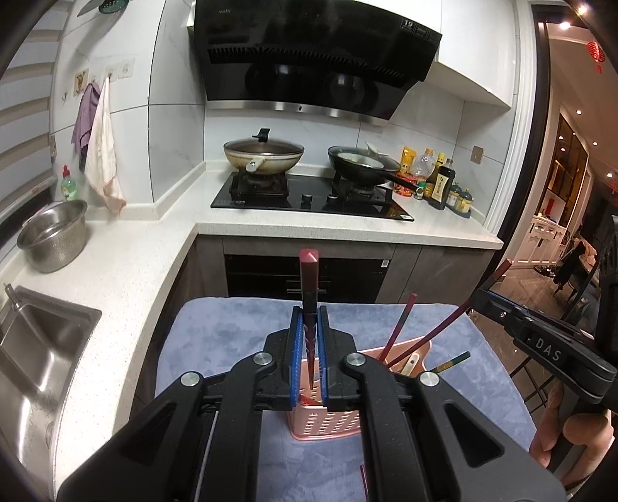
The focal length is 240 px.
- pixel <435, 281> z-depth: 0.954m
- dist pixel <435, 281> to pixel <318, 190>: 0.654m
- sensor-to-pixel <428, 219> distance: 0.934m
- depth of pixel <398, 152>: 1.190m
